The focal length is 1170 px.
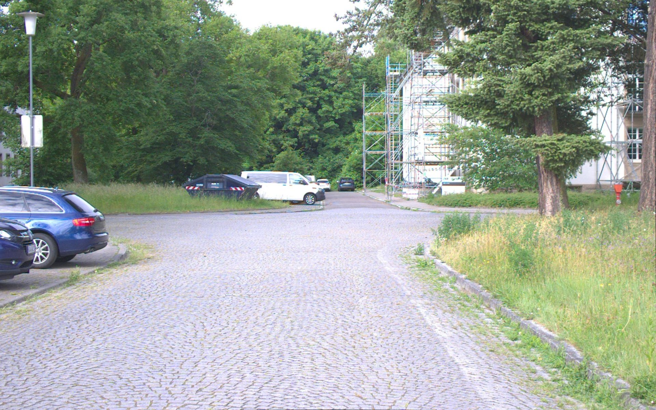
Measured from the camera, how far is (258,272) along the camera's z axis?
19.2 m

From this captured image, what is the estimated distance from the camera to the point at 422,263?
879 inches

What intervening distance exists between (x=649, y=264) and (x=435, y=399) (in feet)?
25.3

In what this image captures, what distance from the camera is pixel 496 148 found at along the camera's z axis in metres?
57.4

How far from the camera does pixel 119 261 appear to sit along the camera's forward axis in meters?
22.9

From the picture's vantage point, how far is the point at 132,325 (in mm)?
12072

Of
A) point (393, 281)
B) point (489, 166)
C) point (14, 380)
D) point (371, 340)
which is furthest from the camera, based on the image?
point (489, 166)

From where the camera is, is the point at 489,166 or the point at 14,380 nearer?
the point at 14,380

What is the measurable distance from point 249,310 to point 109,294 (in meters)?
3.33

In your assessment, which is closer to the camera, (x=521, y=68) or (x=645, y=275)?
(x=645, y=275)

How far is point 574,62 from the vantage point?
26057 millimetres

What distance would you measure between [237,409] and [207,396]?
0.36 metres

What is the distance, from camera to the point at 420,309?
1404 cm

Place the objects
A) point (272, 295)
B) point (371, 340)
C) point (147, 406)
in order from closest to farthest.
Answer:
point (147, 406) → point (371, 340) → point (272, 295)

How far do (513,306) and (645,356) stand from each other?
455 cm

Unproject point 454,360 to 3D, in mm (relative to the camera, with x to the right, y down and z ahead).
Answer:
(1138, 1406, 10348)

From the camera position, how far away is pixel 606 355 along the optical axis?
9564 millimetres

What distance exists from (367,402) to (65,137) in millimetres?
68068

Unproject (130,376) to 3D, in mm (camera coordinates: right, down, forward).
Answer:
(-1496, 1336, 8944)

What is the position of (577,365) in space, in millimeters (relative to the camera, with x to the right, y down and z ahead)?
(2121, 1381, 9873)

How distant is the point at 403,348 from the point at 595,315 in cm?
222

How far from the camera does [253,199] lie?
5607 cm
